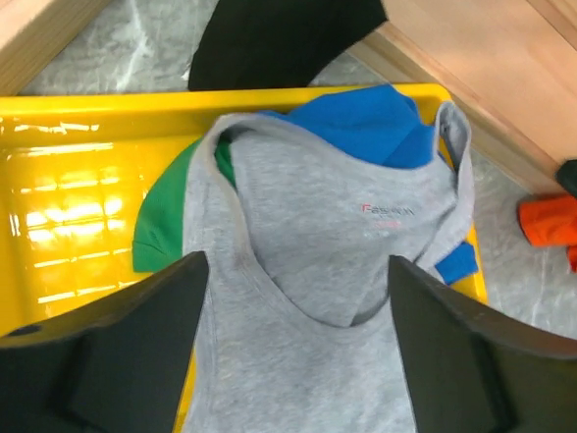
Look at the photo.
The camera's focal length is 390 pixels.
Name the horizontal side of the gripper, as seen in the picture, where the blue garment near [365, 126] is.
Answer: right
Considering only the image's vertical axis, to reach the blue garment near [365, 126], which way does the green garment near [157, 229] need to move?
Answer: up
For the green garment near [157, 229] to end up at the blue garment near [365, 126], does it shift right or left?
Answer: right
